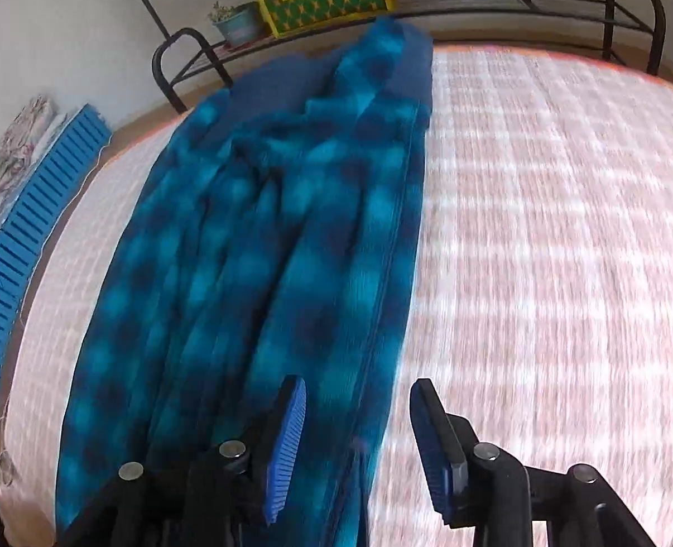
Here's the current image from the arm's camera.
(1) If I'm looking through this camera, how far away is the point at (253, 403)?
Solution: Around 6.1 in
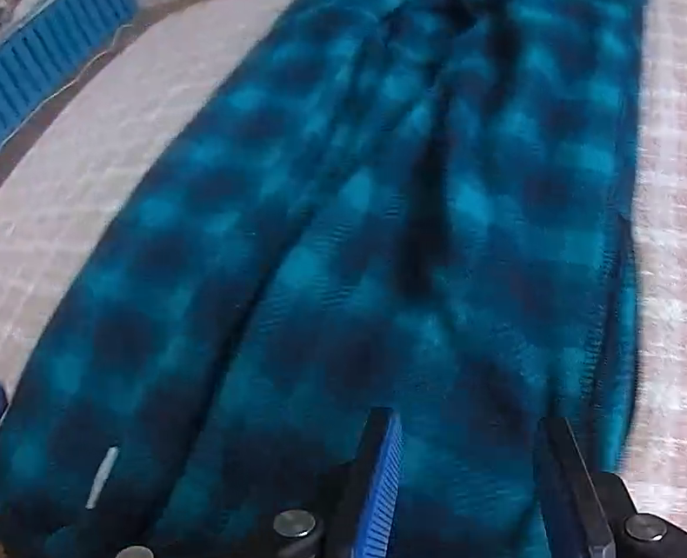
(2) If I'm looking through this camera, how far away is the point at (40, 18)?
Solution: Around 62.1 in
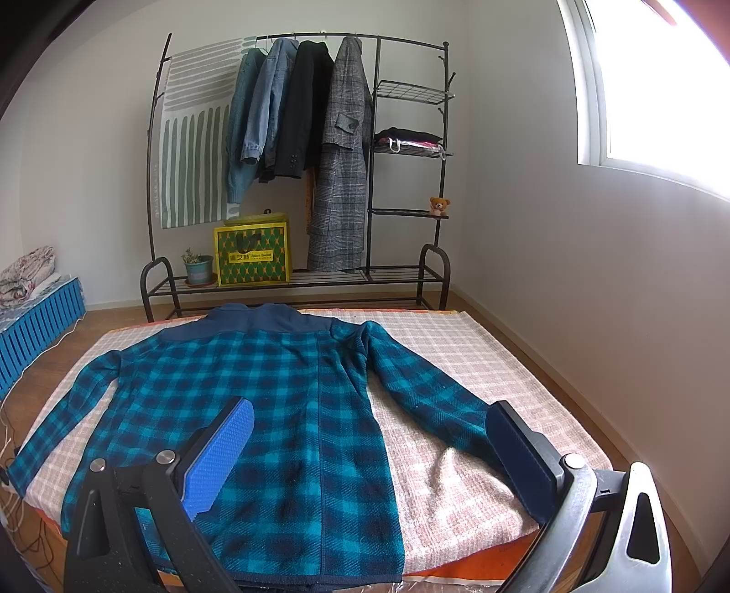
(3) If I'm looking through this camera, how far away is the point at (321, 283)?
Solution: Around 48.5 in
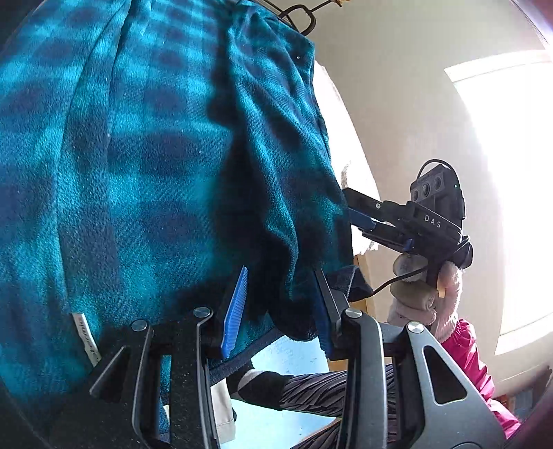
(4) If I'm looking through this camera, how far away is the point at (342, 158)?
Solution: Around 16.8 in
